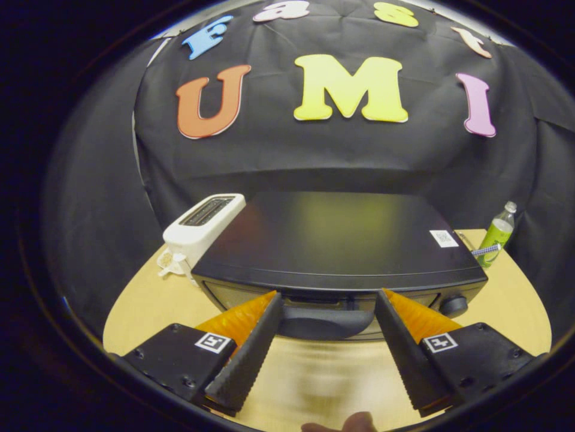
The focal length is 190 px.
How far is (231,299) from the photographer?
18.1 cm

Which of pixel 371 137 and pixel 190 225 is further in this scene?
pixel 371 137

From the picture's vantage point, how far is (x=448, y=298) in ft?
0.379

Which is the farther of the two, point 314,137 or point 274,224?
point 314,137

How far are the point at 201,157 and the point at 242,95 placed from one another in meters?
0.259

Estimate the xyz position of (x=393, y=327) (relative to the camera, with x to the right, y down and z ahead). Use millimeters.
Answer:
(57, 76, 81)

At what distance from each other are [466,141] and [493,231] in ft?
1.305

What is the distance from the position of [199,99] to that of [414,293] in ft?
2.551

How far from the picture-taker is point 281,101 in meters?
0.478

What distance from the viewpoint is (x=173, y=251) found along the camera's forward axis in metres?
0.302

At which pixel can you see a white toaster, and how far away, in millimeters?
(203, 225), 314 millimeters

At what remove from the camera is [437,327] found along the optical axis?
0.201 feet

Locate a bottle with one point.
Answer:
[496, 234]

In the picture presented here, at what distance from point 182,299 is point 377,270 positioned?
15.48 inches

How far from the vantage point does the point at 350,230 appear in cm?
20.4

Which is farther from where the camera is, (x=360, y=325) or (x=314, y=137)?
(x=314, y=137)

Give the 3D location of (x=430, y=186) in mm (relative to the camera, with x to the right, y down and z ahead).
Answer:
(440, -112, 474)

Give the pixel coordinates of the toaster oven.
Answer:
(338, 240)

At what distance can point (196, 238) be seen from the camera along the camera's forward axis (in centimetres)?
28.7

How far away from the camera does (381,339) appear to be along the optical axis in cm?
19.4
